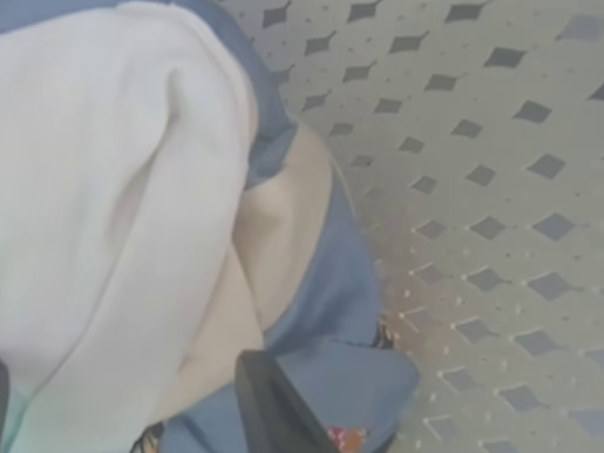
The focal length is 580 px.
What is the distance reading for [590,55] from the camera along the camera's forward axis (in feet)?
0.335

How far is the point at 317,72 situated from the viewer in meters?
0.135

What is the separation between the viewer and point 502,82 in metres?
0.114

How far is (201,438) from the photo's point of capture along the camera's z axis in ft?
0.442

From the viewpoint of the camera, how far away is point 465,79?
118mm

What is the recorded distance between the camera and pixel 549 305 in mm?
119

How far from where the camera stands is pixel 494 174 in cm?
12.4
